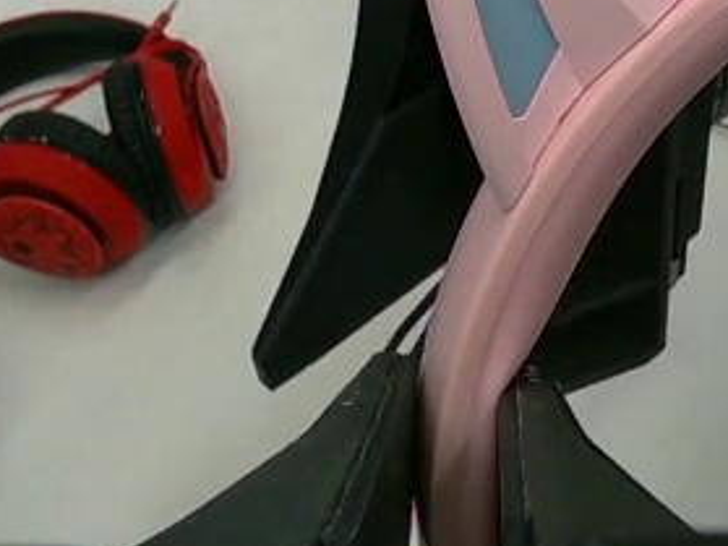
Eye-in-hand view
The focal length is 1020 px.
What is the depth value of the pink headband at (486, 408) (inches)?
around 4.9in
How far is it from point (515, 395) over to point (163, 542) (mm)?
around 49mm
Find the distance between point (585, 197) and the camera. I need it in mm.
around 118mm
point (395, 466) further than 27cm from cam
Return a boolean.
false
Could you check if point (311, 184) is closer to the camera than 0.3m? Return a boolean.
false
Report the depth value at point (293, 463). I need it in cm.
around 10.2cm
